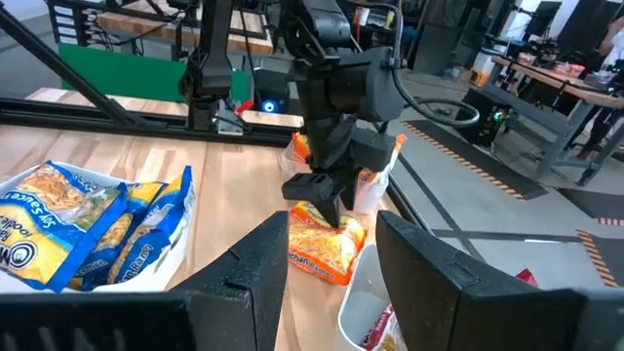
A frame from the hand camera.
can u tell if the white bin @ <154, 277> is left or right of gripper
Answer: Left
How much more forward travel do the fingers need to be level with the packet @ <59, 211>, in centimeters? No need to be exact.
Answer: 18 centimeters
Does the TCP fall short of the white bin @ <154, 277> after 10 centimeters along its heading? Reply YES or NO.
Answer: YES
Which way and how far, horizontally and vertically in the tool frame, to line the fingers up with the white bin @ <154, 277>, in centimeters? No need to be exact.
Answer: 16 centimeters left, then 15 centimeters down
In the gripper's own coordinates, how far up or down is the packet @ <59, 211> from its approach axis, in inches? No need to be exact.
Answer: 3 inches down
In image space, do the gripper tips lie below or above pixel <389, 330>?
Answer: Above
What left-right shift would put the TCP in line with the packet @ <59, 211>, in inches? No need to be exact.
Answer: 10 inches left
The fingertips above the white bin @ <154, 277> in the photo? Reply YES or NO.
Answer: YES
